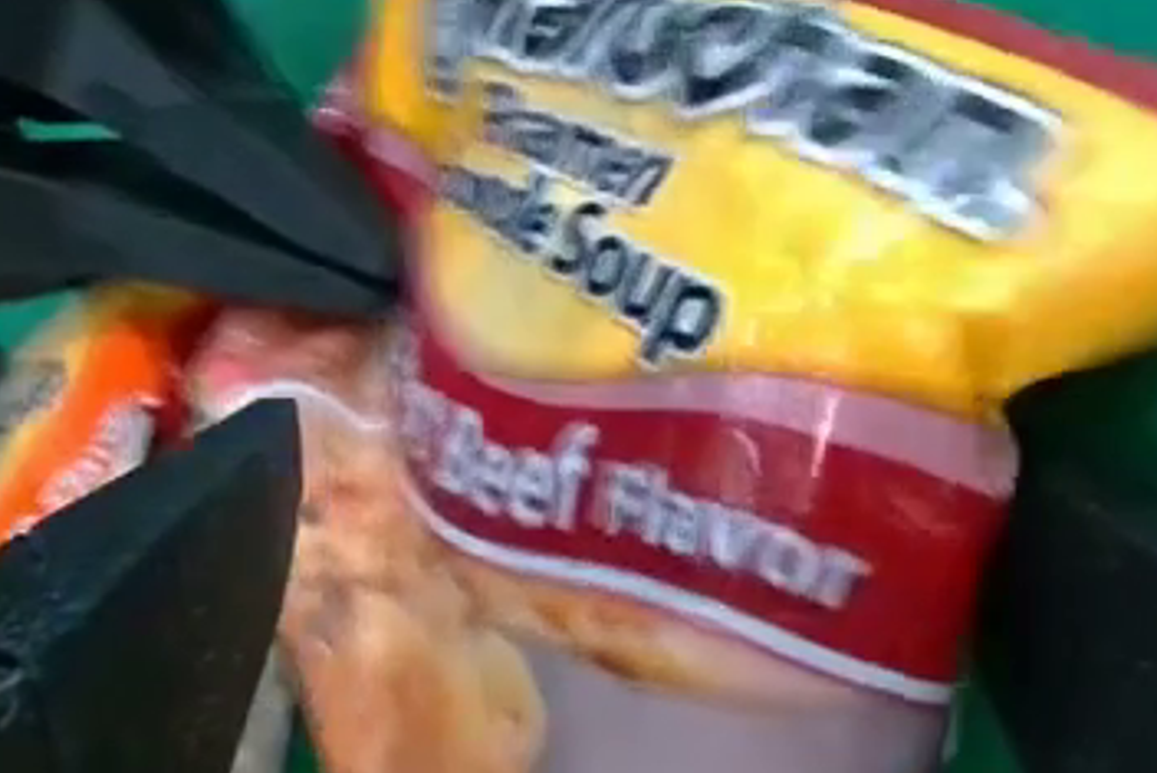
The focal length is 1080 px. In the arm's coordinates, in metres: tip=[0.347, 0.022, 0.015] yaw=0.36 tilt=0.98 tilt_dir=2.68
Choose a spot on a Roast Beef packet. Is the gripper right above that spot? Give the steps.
Roast Beef packet: pixel (737, 314)
Spot straight below the gripper: (634, 462)
Offset right in the picture ≈ 0.022 m
Offset up in the picture ≈ 0.010 m
Picture right, in the arm's axes = (cos(yaw), sin(yaw)) = (cos(0.36), sin(0.36)) = (0.936, 0.352)
Picture up, in the arm's axes = (-sin(yaw), cos(yaw)) = (-0.352, 0.936)
Move = offset right × picture right + offset up × picture up = 0.022 × (0.936, 0.352) + 0.010 × (-0.352, 0.936) = (0.017, 0.017) m
New position = tip + move = (0.347, 0.022) + (0.017, 0.017) = (0.364, 0.039) m
Length of the move = √(0.017² + 0.017²) = 0.024 m
Lined up (within 0.02 m)? 0.024 ≥ 0.02, so no
